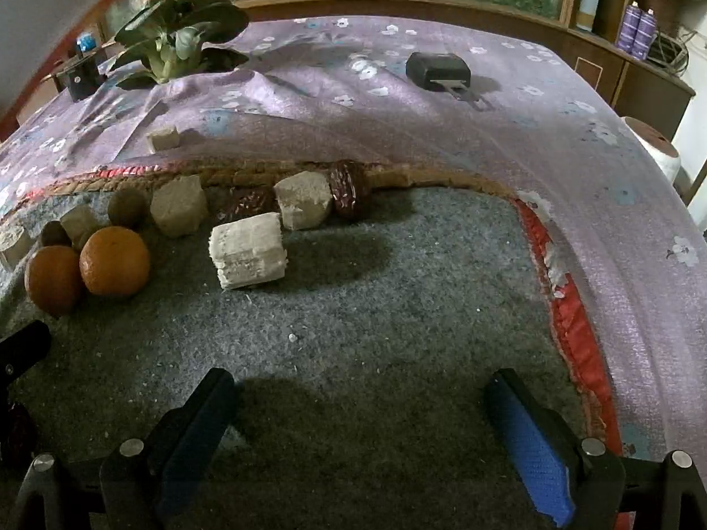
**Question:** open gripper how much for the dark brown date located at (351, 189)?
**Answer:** 1.7 cm

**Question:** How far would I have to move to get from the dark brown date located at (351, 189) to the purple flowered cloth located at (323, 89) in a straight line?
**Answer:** 17.0 cm

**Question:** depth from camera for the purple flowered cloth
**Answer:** 26.3 cm

